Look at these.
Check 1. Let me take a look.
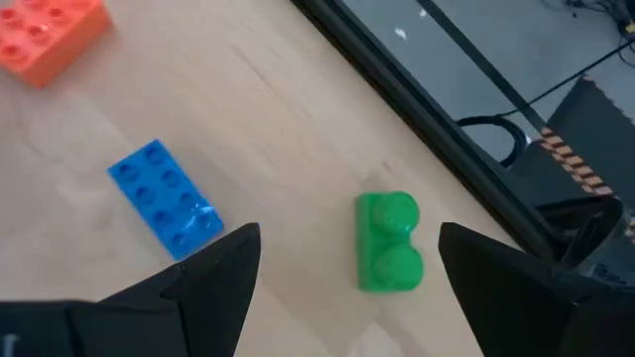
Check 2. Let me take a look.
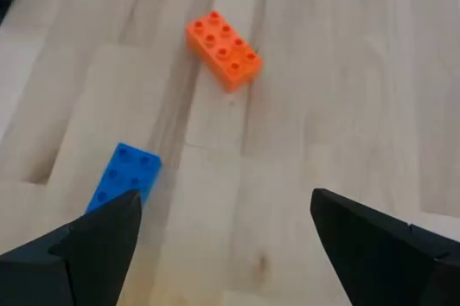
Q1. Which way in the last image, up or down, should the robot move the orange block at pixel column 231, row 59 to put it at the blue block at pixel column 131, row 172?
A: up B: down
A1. B: down

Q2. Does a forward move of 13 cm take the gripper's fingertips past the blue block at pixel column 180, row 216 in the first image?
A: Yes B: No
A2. A: Yes

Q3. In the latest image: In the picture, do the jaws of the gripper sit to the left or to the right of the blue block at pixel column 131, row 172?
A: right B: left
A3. A: right

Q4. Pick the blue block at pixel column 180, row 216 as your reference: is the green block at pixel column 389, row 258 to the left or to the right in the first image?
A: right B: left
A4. A: right

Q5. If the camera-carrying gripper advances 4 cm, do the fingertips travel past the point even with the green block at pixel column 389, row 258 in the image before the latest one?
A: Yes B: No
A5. B: No

